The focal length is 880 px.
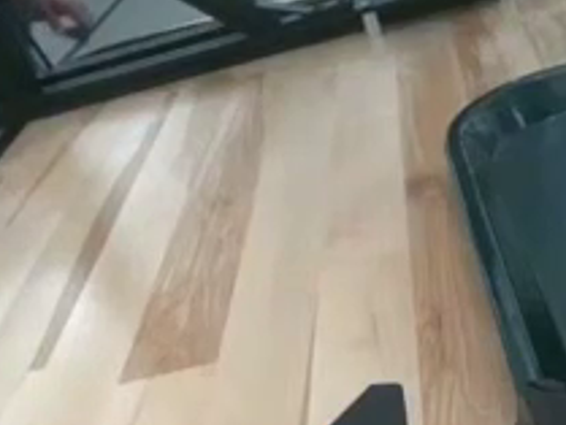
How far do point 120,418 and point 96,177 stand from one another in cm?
27.5

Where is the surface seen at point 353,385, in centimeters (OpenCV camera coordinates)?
(2.8, 6.8, 34.0)

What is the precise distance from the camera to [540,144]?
1.495ft

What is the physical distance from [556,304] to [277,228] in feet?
0.57

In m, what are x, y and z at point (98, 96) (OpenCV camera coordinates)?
(-0.152, -0.097, 0.766)

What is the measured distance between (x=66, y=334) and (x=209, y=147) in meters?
0.20

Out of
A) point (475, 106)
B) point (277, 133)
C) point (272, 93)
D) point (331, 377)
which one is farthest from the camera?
point (272, 93)

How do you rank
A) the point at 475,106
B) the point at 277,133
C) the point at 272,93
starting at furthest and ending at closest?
the point at 272,93
the point at 277,133
the point at 475,106

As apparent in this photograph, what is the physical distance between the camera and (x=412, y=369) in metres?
0.34

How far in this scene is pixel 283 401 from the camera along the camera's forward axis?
0.34 meters

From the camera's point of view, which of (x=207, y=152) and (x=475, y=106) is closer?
(x=475, y=106)

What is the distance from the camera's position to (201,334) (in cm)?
40.4

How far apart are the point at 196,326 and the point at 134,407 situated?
54 mm

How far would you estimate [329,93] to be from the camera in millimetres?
620

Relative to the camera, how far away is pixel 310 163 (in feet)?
1.74

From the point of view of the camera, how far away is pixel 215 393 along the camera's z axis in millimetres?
363

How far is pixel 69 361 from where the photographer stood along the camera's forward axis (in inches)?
16.51

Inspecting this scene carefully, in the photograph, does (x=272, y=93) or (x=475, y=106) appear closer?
(x=475, y=106)

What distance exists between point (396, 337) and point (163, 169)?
27.7cm

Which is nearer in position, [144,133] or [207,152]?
[207,152]

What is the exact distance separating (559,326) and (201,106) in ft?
1.33

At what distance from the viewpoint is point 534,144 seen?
1.502 feet

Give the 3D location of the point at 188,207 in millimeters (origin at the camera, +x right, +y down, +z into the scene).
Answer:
(-54, -3, 530)
